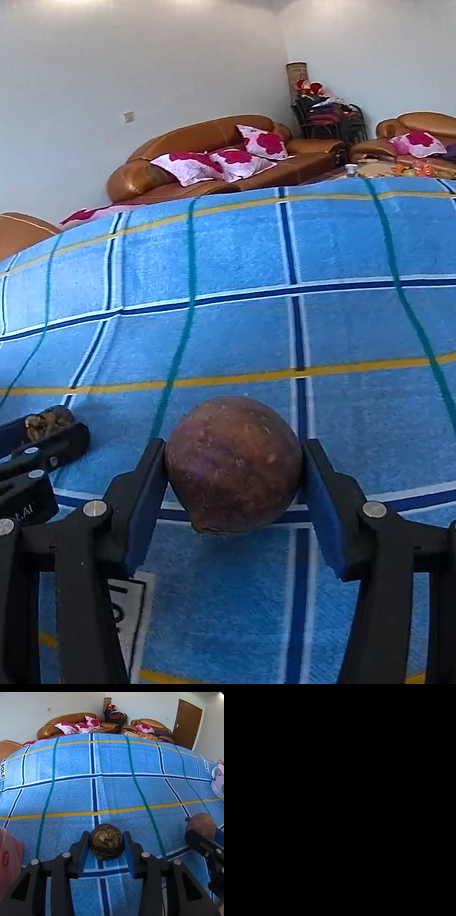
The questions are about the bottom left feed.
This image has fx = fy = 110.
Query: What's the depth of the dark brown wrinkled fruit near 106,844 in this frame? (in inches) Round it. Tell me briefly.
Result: Roughly 4 inches.
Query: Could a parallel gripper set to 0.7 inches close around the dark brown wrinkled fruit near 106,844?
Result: no
